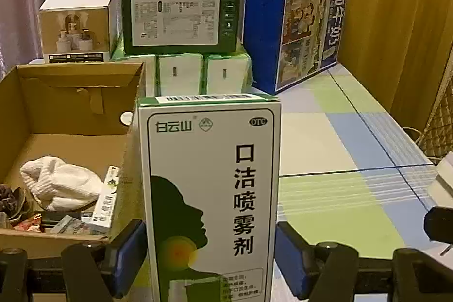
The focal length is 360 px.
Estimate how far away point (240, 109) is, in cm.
13.6
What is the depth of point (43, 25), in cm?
59.7
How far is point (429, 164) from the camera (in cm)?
56.6
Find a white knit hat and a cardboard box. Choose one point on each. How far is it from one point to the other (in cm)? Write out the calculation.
White knit hat: pixel (60, 185), depth: about 42.1 cm
Cardboard box: pixel (211, 205), depth: about 14.1 cm
Offset across the image: about 19.0 cm
Depth offset = 42.1 - 14.1 = 28.0 cm
Distance = sqrt(offset across the image^2 + depth offset^2) = sqrt(19.0^2 + 28.0^2) = 33.8 cm
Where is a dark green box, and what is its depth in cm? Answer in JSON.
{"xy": [176, 8], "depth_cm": 58.8}
